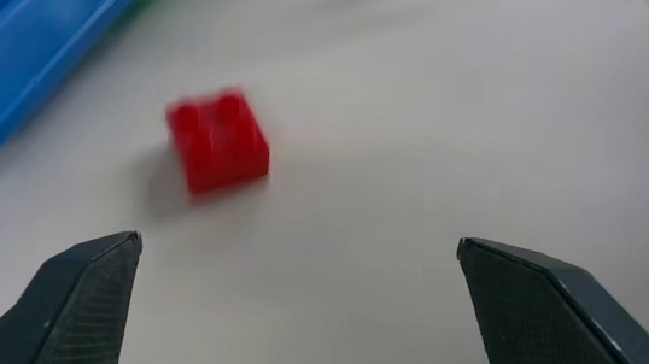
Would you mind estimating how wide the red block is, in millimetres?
Approx. 33 mm.

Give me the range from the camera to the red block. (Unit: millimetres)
Approx. 180 mm.

